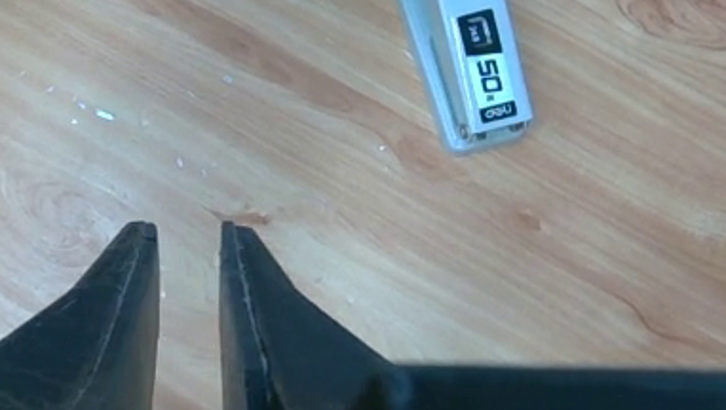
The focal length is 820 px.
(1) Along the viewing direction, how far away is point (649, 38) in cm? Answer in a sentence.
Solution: The depth is 35.3 cm.
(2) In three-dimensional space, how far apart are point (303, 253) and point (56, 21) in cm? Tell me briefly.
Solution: Roughly 14.5 cm.
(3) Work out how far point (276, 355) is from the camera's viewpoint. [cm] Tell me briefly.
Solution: 8.5 cm from the camera.
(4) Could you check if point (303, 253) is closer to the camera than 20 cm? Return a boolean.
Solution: false
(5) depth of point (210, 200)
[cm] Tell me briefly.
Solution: Estimated at 33.2 cm.
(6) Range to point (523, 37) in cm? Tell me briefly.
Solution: Around 34.9 cm.
